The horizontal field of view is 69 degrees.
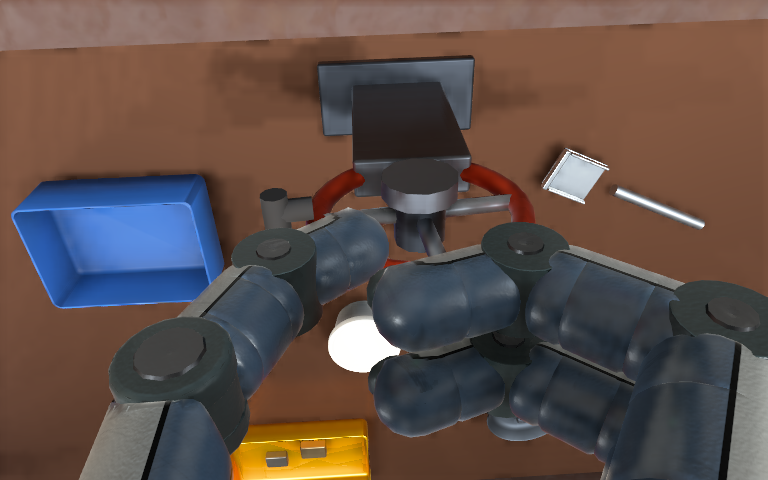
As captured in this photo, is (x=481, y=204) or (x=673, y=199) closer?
(x=481, y=204)

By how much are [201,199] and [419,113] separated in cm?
25.9

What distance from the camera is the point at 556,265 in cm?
8.1

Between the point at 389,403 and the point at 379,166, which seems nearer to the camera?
the point at 389,403

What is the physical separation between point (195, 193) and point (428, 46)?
281 mm

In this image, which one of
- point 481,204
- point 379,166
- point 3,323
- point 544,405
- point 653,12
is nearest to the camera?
point 544,405

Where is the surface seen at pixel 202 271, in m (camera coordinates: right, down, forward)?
(-0.219, 0.038, 0.669)

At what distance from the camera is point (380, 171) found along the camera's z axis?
1.372 feet

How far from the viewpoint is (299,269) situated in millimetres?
98

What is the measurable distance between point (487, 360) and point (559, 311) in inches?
0.73

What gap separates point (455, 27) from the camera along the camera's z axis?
1.695 ft

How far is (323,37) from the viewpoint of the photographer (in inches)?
21.06

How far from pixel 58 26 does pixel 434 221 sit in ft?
1.29

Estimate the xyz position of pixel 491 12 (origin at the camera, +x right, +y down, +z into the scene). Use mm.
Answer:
(99, -209, 511)

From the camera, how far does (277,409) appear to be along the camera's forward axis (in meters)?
0.84

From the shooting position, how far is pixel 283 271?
96 mm

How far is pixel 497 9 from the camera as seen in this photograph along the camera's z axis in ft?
1.67

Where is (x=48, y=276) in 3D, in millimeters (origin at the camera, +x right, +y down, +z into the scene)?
(-368, 40, 609)

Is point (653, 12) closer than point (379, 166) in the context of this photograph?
No

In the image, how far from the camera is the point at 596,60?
561 mm

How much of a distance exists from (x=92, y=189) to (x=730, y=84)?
2.226 feet

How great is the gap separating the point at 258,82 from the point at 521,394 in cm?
52.1

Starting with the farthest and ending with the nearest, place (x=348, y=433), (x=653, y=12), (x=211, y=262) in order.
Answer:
(x=348, y=433) > (x=211, y=262) > (x=653, y=12)
